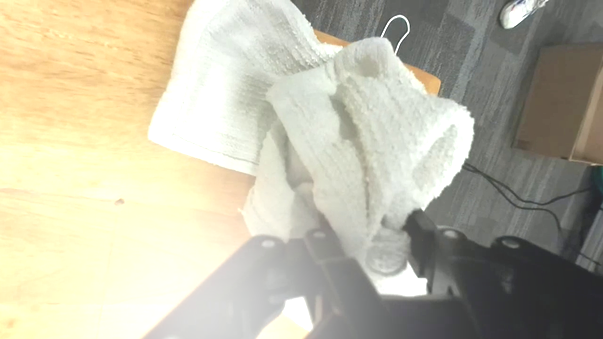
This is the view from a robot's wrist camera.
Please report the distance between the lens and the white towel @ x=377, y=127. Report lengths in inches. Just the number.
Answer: 6.1
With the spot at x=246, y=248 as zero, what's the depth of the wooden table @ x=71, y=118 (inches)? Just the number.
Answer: 3.6
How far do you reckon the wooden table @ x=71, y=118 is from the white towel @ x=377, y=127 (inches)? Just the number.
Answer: 7.1
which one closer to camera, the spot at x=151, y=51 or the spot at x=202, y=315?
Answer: spot at x=202, y=315
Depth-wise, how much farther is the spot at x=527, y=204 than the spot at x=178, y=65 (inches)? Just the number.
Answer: 69.6
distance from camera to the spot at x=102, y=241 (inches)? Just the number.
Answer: 9.1
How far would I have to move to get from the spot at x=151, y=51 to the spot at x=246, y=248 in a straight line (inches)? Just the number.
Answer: 6.2
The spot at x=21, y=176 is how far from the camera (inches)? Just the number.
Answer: 8.1
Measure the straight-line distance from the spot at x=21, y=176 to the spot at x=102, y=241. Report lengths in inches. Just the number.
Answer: 2.4
